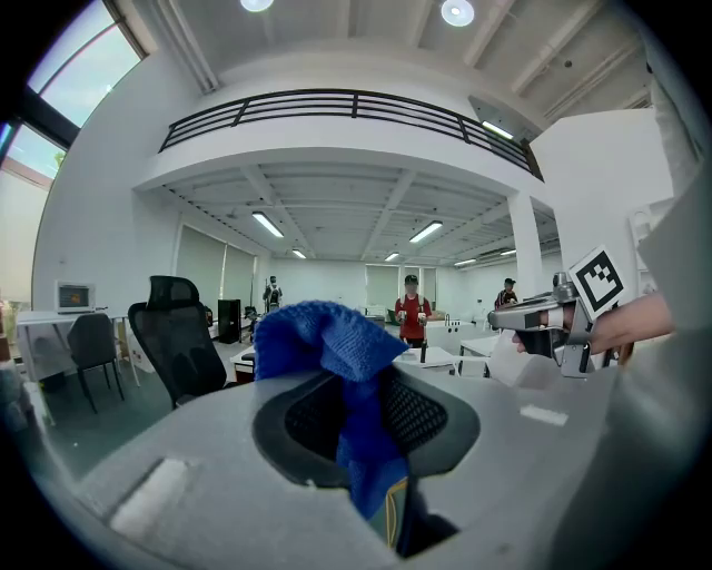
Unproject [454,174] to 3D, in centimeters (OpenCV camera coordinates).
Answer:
(103.4, -117.1, 145.5)

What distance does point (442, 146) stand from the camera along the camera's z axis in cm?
135.3

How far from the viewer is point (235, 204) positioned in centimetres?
253.7

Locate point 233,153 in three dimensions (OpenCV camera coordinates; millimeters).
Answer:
(-1191, -1265, 1153)

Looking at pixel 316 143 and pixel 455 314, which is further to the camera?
pixel 455 314

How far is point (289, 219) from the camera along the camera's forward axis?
317.1cm

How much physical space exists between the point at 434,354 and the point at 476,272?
17.817ft

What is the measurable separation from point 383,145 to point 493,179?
130.1cm

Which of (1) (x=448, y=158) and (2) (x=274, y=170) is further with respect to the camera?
(2) (x=274, y=170)

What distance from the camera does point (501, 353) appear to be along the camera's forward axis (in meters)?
0.91

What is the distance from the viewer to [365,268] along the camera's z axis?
205.83 inches

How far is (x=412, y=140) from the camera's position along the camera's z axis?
1.32 m

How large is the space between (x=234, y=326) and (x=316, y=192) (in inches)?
140.09

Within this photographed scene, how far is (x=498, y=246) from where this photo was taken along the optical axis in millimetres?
4091

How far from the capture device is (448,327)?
3688 mm

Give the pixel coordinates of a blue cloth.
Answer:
(324, 341)

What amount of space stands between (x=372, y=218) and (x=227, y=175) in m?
2.58

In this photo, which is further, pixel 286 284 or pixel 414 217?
pixel 286 284
